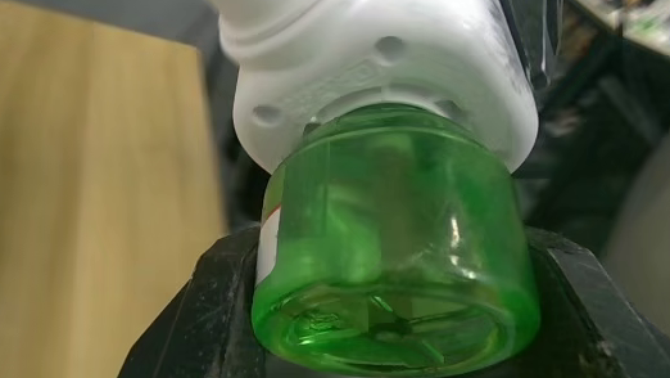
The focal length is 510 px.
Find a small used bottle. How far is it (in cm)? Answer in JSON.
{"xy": [395, 266], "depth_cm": 6.2}
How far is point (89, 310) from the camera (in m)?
0.301
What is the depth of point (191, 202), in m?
0.395
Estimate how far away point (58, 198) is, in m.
0.347
